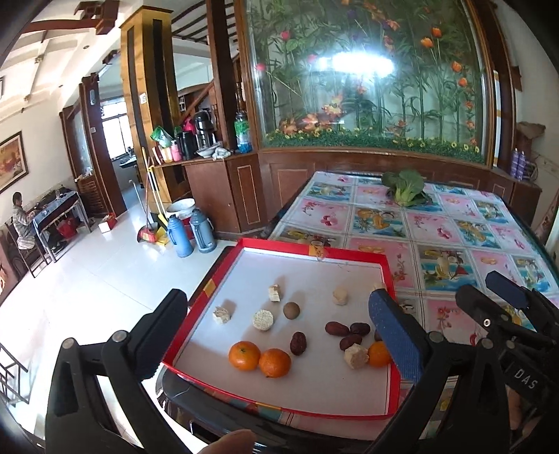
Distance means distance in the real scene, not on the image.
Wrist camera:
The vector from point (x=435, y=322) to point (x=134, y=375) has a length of 0.33 m.
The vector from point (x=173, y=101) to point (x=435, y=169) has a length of 2.33 m.
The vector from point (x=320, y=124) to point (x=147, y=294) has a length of 1.71 m.
